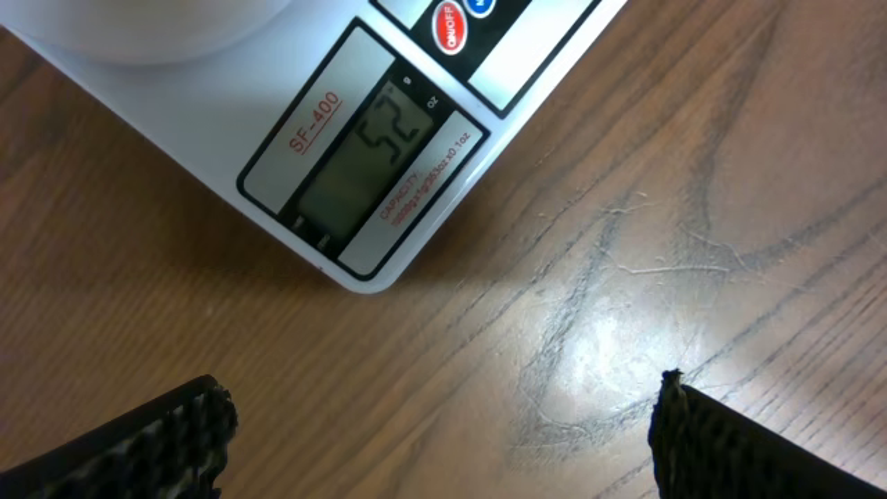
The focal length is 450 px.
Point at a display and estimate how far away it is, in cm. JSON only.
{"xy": [355, 178], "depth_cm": 15.1}
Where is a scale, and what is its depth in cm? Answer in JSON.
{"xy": [343, 122], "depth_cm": 14.6}
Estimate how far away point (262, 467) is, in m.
0.19
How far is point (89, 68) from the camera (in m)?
0.14
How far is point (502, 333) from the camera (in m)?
0.18
